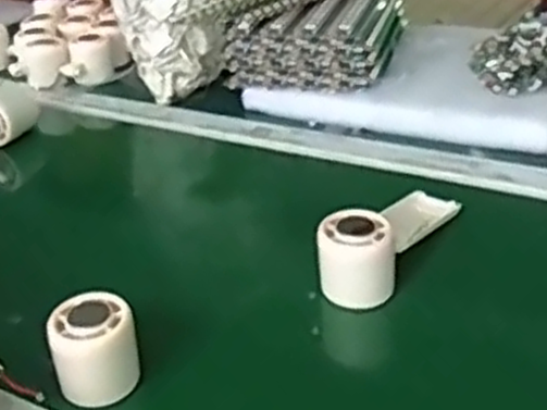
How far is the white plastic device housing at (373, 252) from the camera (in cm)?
67.9
